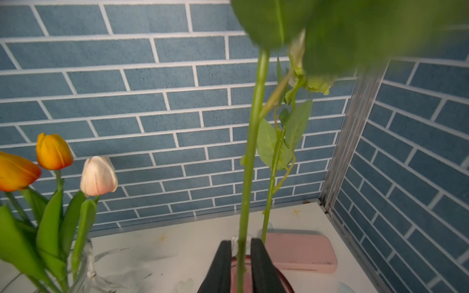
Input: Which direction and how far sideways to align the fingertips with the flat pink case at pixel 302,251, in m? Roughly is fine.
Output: right: 0.15
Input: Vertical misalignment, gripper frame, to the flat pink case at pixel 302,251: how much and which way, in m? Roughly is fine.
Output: down: 0.28
